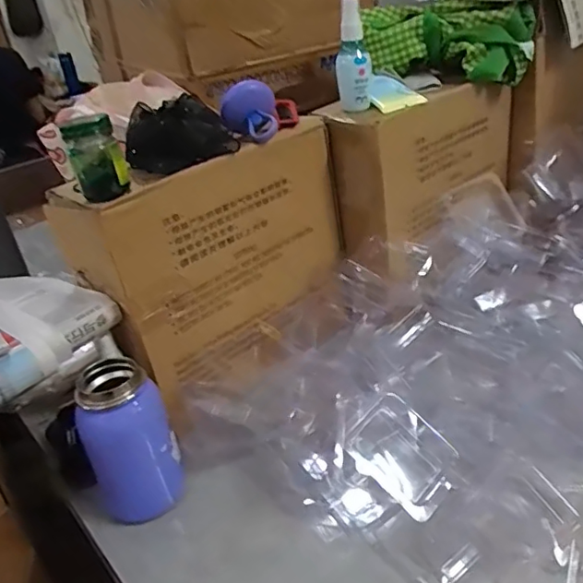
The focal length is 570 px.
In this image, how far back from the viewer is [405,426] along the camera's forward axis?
503mm

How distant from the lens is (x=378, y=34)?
72.0 centimetres

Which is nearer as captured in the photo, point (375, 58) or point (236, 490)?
point (236, 490)

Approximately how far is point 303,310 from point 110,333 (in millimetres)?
223

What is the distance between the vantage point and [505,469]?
0.481 m

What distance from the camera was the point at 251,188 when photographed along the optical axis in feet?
1.943

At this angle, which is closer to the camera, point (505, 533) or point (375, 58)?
point (505, 533)

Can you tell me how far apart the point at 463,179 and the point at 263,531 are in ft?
1.632

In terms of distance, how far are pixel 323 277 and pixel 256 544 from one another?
0.308 metres

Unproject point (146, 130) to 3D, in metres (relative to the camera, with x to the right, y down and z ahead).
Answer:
(-0.138, -0.153, 0.545)

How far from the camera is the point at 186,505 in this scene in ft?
1.814

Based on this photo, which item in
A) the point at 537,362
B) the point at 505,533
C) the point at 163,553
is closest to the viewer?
the point at 505,533

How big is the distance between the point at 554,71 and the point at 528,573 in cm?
62.6

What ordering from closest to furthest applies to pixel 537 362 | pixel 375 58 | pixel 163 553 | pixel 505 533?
1. pixel 505 533
2. pixel 163 553
3. pixel 537 362
4. pixel 375 58

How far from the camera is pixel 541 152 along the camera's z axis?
0.775 metres

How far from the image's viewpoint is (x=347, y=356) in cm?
61.6

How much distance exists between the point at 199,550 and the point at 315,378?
19.6 centimetres

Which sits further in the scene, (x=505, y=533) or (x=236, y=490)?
(x=236, y=490)

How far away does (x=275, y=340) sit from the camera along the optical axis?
674 mm

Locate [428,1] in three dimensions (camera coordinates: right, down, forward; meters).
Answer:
(0.173, -0.366, 0.707)

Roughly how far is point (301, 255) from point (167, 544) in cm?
32.9

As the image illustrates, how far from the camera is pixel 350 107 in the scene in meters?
0.651

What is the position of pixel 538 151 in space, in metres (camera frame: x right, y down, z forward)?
(0.341, -0.193, 0.775)
